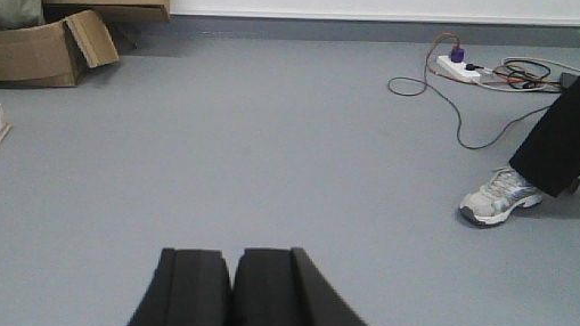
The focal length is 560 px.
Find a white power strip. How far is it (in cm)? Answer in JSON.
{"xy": [456, 70], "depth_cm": 234.6}
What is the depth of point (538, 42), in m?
2.63
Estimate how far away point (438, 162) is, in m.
1.81
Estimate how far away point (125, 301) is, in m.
1.30
